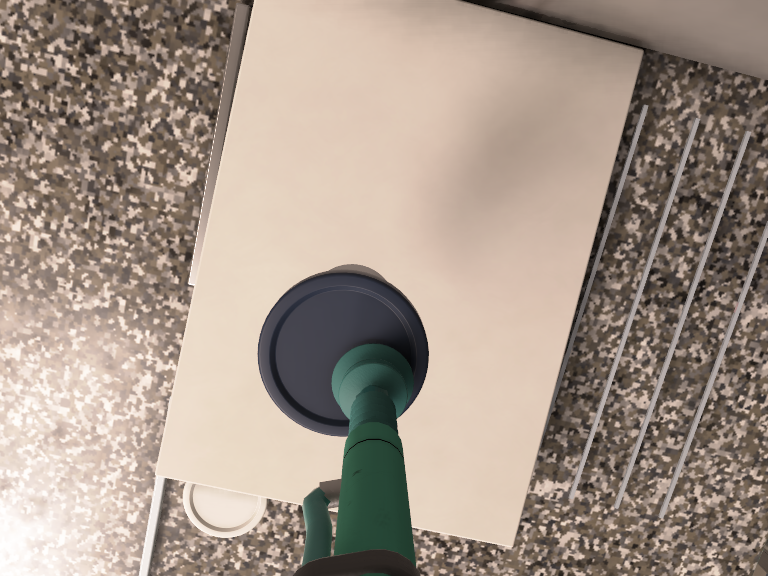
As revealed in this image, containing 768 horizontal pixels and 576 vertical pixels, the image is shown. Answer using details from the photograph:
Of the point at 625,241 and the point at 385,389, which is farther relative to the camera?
the point at 625,241

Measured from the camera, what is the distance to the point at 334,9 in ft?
1.222

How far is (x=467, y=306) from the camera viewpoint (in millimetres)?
395

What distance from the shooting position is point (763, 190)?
425 millimetres

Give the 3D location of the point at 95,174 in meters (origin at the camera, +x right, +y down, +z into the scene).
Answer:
(-0.210, -0.083, 0.417)

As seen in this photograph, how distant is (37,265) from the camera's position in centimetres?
43.0

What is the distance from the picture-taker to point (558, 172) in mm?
390

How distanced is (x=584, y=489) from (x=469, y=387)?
6.30 inches

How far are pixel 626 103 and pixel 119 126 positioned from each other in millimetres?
355

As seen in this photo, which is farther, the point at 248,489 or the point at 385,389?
the point at 248,489

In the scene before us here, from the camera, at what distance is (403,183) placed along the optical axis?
0.385 meters

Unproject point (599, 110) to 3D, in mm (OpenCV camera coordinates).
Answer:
(146, -120, 387)

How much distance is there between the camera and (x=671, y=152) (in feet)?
1.373

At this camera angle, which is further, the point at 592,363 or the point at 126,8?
the point at 592,363

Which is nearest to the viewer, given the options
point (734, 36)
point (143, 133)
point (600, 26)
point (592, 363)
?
point (734, 36)

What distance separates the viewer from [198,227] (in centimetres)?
41.5

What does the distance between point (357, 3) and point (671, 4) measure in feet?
0.616

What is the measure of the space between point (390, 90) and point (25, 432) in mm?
389

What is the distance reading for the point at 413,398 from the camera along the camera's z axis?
231mm

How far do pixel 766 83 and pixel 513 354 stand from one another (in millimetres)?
266

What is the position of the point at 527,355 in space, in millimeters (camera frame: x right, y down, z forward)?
(100, 47, 400)

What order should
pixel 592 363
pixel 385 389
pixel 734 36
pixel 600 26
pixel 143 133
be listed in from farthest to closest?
1. pixel 592 363
2. pixel 143 133
3. pixel 600 26
4. pixel 734 36
5. pixel 385 389

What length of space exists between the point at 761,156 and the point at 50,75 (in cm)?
51.5
